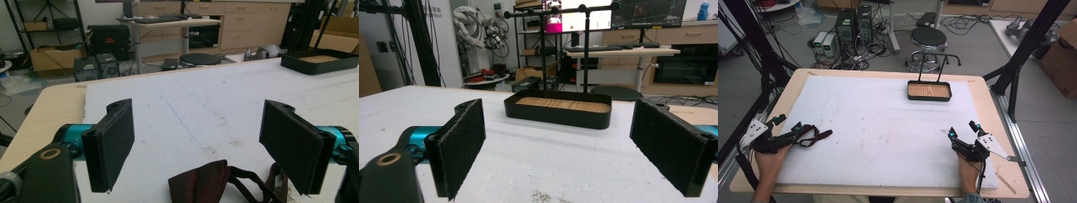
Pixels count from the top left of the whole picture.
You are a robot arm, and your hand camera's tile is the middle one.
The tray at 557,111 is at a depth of 31.1cm.
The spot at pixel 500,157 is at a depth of 24.2cm.
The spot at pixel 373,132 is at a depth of 32.6cm.
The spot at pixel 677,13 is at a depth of 143.4cm.
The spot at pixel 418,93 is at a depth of 55.5cm.
